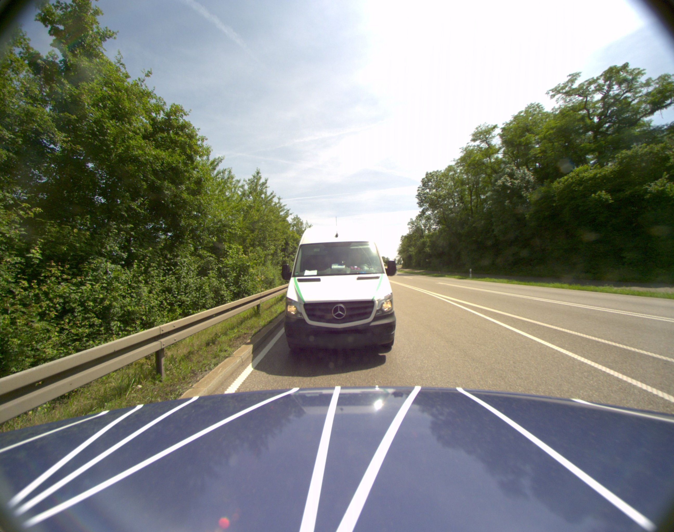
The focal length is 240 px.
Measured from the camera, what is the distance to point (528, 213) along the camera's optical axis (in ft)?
77.6

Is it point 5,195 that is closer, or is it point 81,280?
point 5,195

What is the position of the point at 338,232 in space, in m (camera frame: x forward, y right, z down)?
(5.58, 0.00, -0.85)

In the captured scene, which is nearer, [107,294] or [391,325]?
[391,325]

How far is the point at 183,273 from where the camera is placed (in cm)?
726

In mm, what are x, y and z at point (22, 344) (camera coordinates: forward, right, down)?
(3198, -4266, 1029)

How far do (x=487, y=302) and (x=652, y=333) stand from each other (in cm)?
510

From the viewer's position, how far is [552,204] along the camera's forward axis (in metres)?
20.0

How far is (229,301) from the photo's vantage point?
9250mm

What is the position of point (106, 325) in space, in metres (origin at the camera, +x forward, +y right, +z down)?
(4.78, -4.68, 1.15)

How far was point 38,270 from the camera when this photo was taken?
3.98 metres

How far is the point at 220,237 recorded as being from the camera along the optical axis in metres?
10.6

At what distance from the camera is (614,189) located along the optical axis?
16.9 meters

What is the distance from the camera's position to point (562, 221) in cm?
2091

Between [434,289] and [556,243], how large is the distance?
15.7 metres

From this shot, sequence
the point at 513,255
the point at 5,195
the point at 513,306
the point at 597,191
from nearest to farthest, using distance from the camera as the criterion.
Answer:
1. the point at 5,195
2. the point at 513,306
3. the point at 597,191
4. the point at 513,255

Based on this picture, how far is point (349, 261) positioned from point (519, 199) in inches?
1138

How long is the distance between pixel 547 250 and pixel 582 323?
25098 millimetres

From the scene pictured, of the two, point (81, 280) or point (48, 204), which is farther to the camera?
point (48, 204)

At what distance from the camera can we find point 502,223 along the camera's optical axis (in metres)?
25.8

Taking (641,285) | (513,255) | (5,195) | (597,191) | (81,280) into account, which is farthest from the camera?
(513,255)

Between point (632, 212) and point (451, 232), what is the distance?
83.7 feet

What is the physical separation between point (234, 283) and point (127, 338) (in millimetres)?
5234
